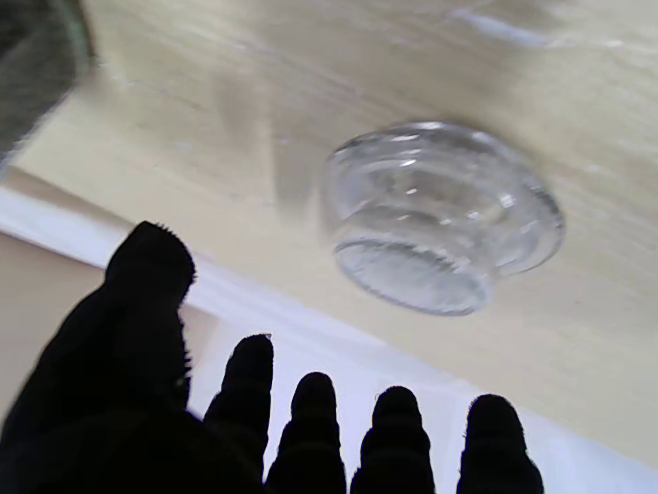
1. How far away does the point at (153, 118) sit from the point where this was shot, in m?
Looking through the camera, the point at (153, 118) is about 0.217 meters away.
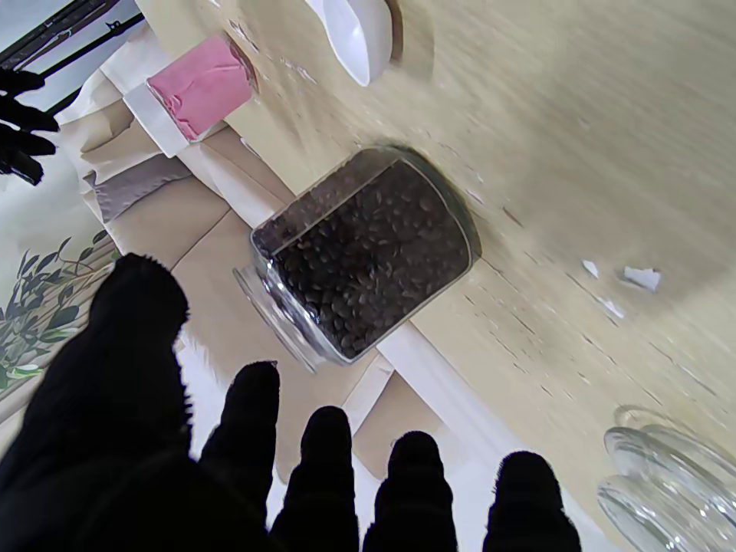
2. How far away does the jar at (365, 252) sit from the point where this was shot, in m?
Looking through the camera, the jar at (365, 252) is about 0.256 meters away.
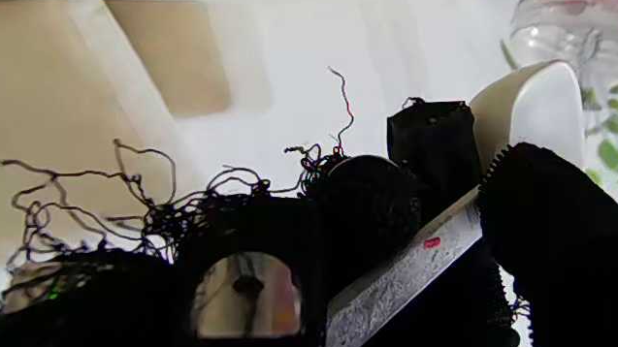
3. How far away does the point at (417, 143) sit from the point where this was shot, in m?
Looking through the camera, the point at (417, 143) is about 0.114 meters away.
